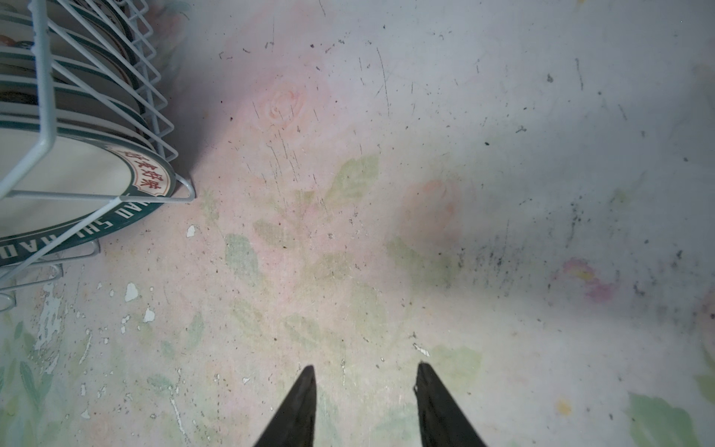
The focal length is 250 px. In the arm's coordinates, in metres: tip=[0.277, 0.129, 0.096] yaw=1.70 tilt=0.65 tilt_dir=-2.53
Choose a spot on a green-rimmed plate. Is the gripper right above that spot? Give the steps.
Green-rimmed plate: at (93, 162)
Going straight down, the gripper lands at: (402, 324)
Gap right in the image ~ -0.185 m
Gap up in the image ~ 0.103 m
Image right, in the arm's axes = (cos(yaw), sin(yaw)) = (cos(1.70), sin(1.70)) = (-0.129, 0.992)
Image up, in the arm's axes = (-sin(yaw), cos(yaw)) = (-0.992, -0.129)
Move = gap right * image right + gap up * image up = -0.185 * (-0.129, 0.992) + 0.103 * (-0.992, -0.129) = (-0.078, -0.197) m
Goal = tip + move = (0.277, 0.129) + (-0.078, -0.197) = (0.199, -0.068) m
Distance to move = sqrt((-0.078)**2 + (-0.197)**2) = 0.212 m
Lined up (within 0.02 m)? 0.212 >= 0.02, so no
